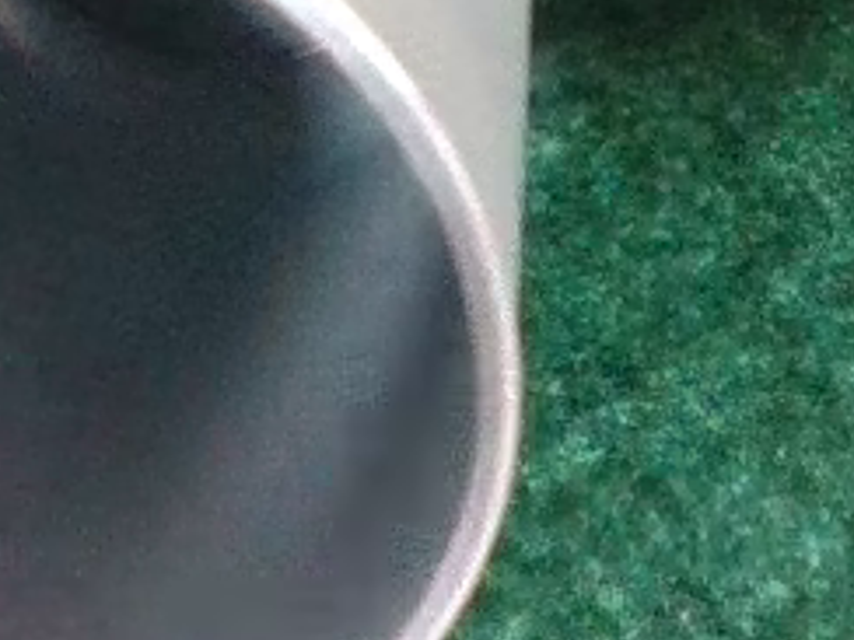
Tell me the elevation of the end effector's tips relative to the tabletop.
11.2 cm
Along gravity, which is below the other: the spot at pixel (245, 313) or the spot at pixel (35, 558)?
the spot at pixel (245, 313)
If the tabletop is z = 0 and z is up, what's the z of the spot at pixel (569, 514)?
0.0 cm
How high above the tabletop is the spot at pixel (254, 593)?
8.9 cm
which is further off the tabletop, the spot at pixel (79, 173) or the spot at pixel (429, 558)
the spot at pixel (429, 558)
